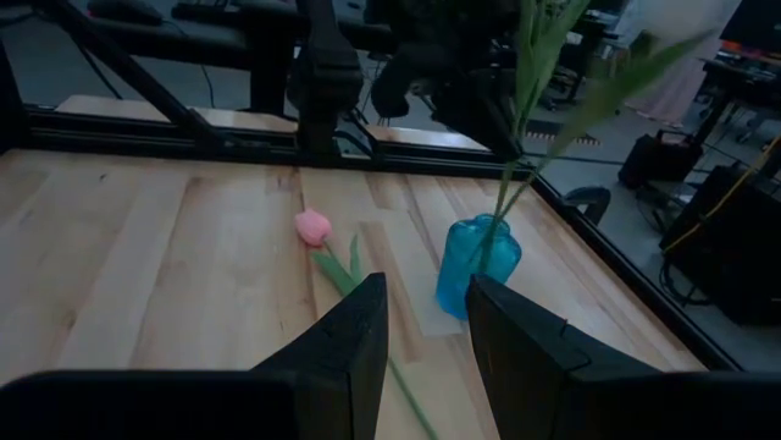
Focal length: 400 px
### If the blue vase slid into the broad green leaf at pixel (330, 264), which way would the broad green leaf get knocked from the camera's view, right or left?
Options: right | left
left

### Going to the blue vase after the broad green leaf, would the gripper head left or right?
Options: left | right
right

